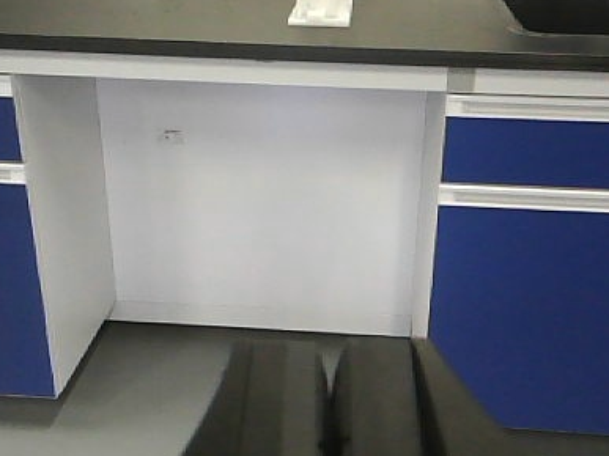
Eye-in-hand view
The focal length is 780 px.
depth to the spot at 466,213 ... 1.2 m
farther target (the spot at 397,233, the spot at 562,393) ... The spot at 397,233
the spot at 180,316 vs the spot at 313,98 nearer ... The spot at 313,98
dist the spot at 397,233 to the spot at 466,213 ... 0.4 m
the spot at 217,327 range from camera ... 1.8 m
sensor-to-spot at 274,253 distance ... 1.7 m
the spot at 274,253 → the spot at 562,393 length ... 0.7 m
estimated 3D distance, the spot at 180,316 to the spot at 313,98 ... 0.6 m
